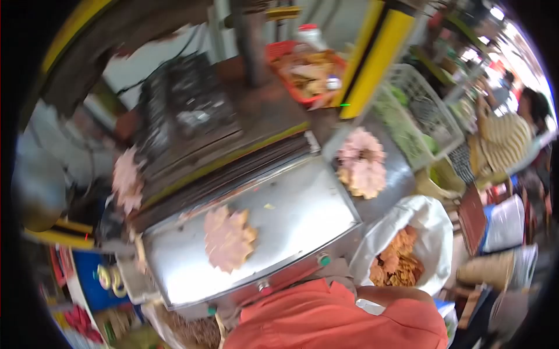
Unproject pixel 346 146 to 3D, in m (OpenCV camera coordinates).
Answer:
(0.130, -0.075, 0.392)

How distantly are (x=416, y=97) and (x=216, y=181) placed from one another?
38.09 inches

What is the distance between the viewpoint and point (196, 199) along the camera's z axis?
0.346 metres

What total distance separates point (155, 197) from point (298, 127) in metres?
0.335

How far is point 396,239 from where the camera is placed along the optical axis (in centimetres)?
61.3

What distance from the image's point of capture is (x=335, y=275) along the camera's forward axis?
0.413 metres

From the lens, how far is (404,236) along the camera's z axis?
24.61 inches

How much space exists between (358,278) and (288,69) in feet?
2.172

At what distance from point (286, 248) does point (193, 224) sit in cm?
27.5

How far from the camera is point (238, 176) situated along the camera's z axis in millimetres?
363

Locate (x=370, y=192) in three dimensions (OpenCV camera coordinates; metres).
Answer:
(0.183, 0.032, 0.378)

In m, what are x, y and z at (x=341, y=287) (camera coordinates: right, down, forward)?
(0.132, 0.277, 0.381)

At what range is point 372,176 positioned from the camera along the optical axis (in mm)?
382

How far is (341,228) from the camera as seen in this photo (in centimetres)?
41.2

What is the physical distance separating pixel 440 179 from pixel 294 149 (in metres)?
1.061

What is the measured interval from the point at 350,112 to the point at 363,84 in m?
0.053

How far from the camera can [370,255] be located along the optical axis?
1.550 feet

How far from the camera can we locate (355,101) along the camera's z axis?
204 mm
